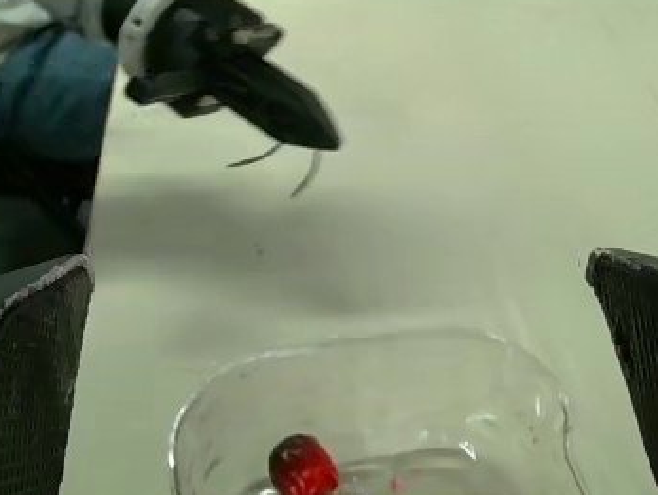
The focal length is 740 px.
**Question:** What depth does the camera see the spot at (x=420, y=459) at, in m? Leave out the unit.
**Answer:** 0.346

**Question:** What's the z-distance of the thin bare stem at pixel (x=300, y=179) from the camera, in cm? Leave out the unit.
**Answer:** 47.9

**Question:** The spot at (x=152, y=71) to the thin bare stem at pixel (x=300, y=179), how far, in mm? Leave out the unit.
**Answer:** 137

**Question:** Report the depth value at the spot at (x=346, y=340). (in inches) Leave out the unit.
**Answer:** 15.5

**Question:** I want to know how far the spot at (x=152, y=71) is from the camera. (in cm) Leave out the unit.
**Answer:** 37.1

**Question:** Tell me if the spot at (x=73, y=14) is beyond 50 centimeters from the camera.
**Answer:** no

